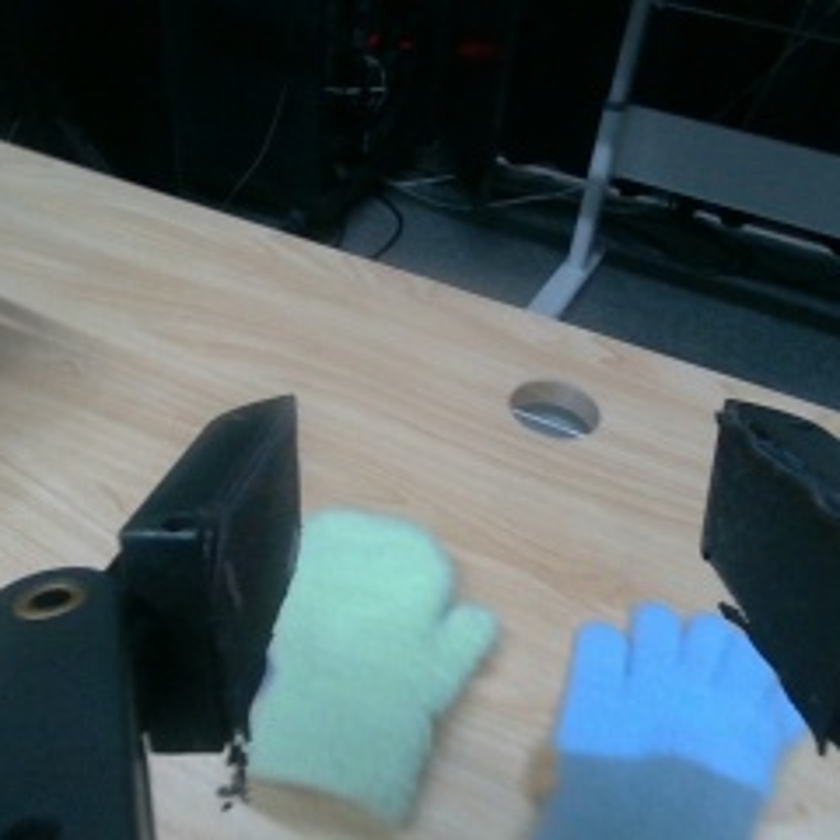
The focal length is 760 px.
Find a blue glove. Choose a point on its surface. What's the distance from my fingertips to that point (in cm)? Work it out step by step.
Where the fingertips would meet: pixel (489, 463), depth ≈ 11.2 cm
Blue glove: pixel (666, 712), depth ≈ 27.3 cm
Forward = object depth − fingertip depth = 27.3 − 11.2 = 16.1 cm
Right of the fingertips ≈ 7.7 cm
Down from the fingertips ≈ 9.9 cm
Distance = √(forward² + right² + down²) = √(16.1² + 7.7² + 9.9²) = 20.4 cm
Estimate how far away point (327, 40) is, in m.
1.355
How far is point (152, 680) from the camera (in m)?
0.070
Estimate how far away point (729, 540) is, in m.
0.093
